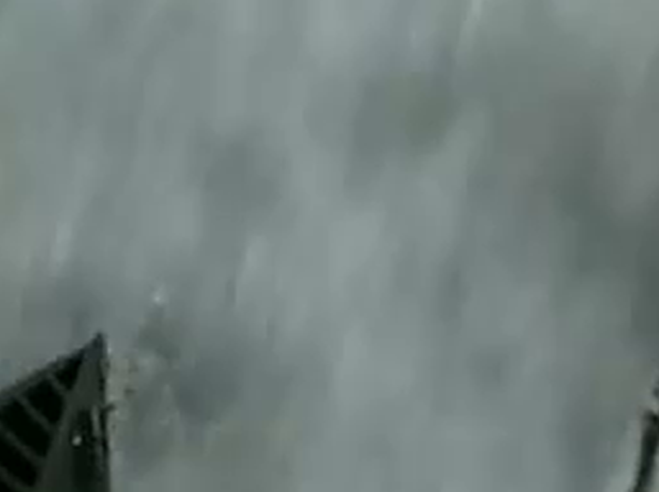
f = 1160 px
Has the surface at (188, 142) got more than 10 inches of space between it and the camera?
no
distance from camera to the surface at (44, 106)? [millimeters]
The surface at (44, 106) sits about 183 millimeters away.
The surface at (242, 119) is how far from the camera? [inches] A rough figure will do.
Estimated at 8 inches.
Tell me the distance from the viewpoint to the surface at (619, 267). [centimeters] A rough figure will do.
I'd say 20 centimeters.
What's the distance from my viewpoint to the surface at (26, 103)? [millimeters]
The depth is 183 millimeters.
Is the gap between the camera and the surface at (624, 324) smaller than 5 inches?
no
